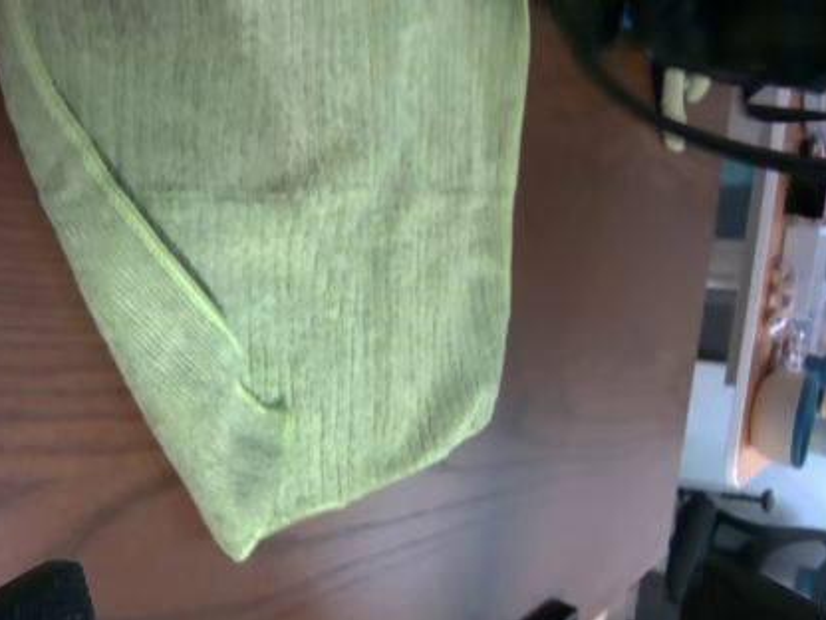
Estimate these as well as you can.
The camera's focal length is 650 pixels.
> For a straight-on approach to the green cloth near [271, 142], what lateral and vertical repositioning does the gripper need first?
4.3 cm left, 3.6 cm up
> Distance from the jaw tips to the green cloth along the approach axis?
20.7 cm
